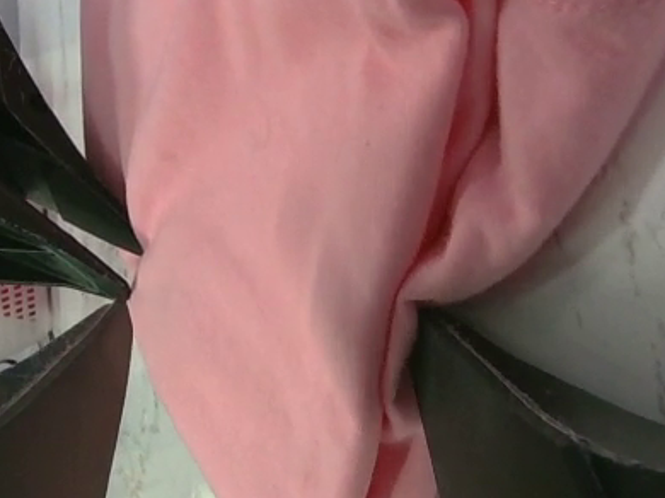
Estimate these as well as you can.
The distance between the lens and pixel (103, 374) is 12.3 cm.
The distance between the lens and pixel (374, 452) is 14.7 cm.
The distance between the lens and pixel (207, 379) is 21.1 cm.
